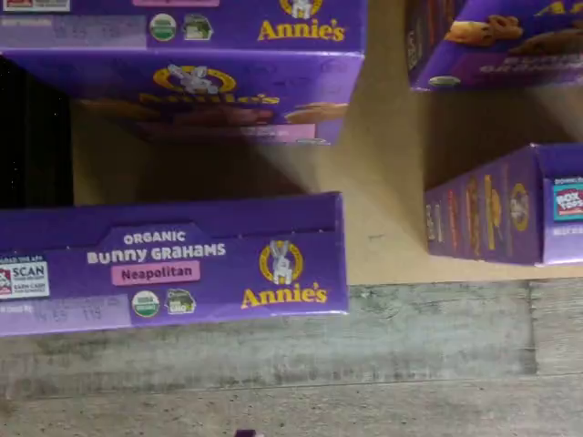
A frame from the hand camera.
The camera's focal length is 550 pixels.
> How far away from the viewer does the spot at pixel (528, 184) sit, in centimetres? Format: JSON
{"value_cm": 20.6}
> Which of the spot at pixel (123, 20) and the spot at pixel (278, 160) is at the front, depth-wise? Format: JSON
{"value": "spot at pixel (123, 20)"}
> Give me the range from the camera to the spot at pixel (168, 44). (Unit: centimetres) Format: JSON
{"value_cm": 20.1}
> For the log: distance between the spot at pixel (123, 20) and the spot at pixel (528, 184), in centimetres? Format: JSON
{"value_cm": 16.1}
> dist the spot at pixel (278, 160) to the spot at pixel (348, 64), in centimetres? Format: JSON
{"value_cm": 19.5}
